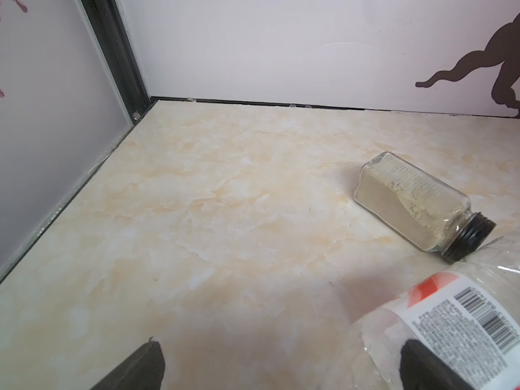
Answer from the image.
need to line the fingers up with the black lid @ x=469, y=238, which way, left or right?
Right.
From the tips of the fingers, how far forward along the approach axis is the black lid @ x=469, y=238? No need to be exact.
Approximately 4 inches.
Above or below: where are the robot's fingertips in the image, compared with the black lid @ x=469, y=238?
Below.
